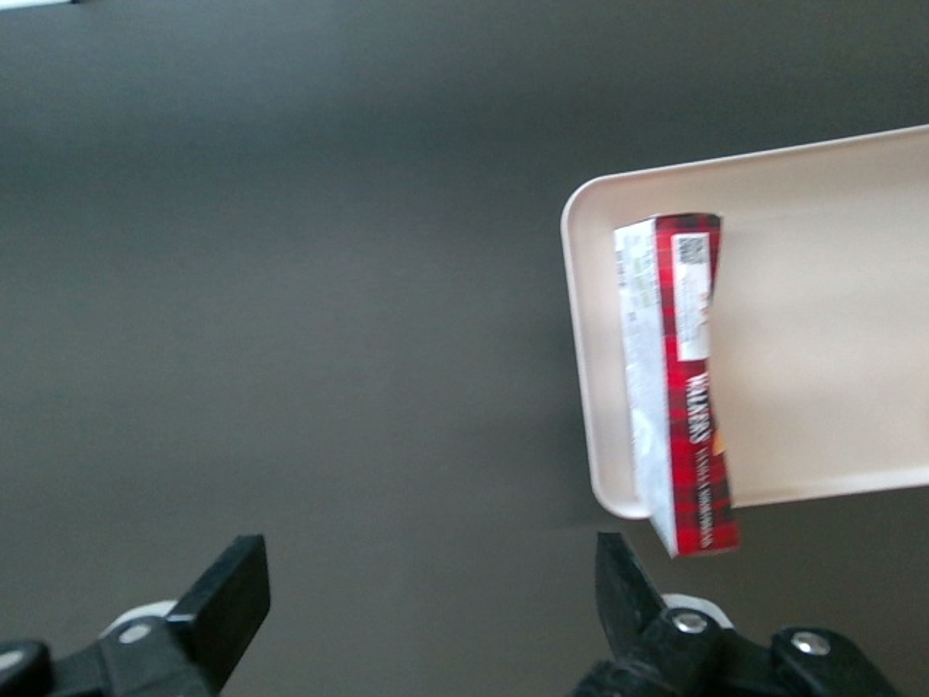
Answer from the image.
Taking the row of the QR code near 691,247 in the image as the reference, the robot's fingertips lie below it.
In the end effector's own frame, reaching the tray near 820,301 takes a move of 28 centimeters to the right, 5 centimeters up and 27 centimeters forward.
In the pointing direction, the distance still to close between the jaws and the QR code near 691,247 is 18 centimeters.
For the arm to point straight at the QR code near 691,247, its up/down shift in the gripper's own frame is 9 centimeters up.
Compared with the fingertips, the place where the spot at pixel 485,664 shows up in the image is lower.
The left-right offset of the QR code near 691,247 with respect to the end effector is 14 centimeters to the right.
